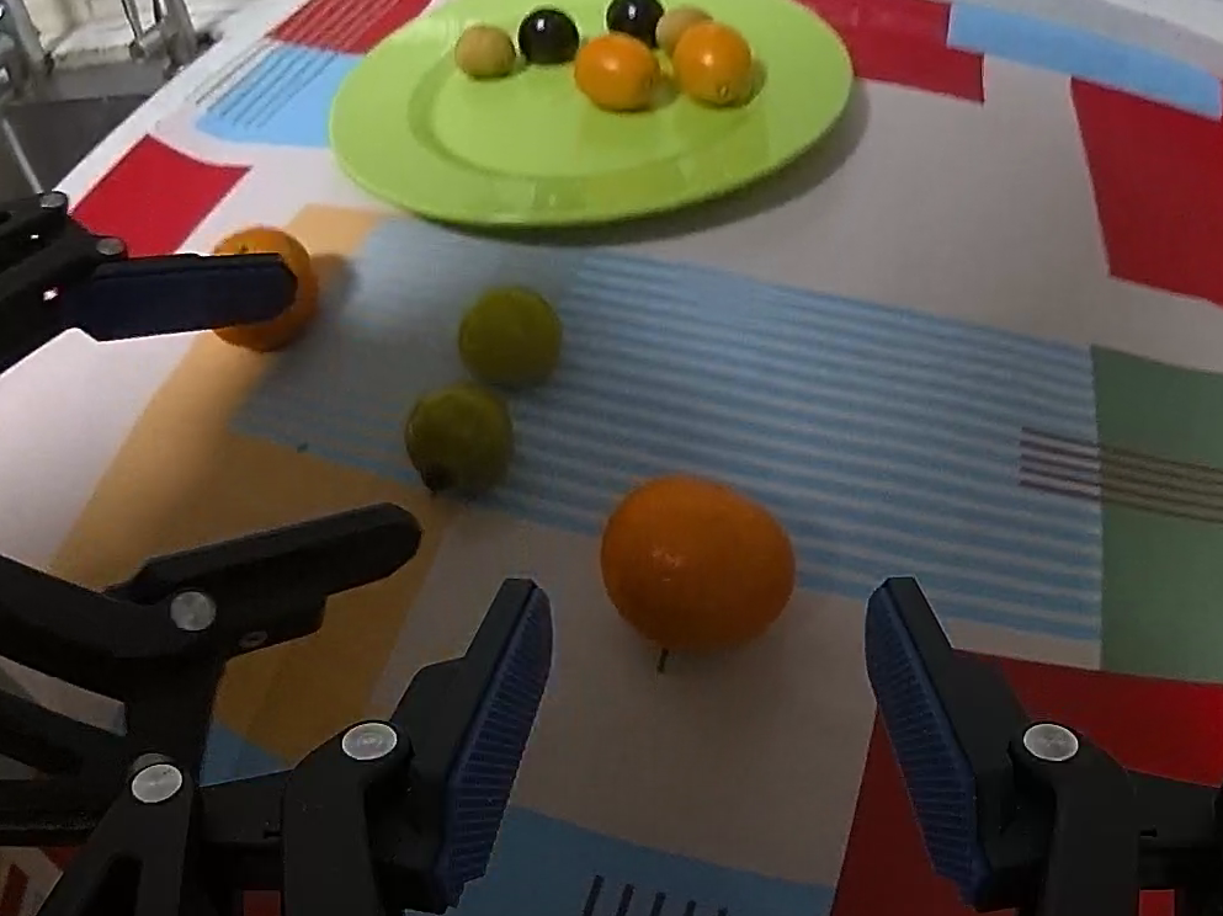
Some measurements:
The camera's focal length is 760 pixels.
point-to-point distance the green plate seen at (495,153)–the orange seen at (694,558)	19.9 cm
true width of the orange seen at (694,558)	3.9 cm
which nearer the orange seen at (694,558) or the green plate	the orange
gripper opening for the small green fruit seen at (509,336)	2.9 cm
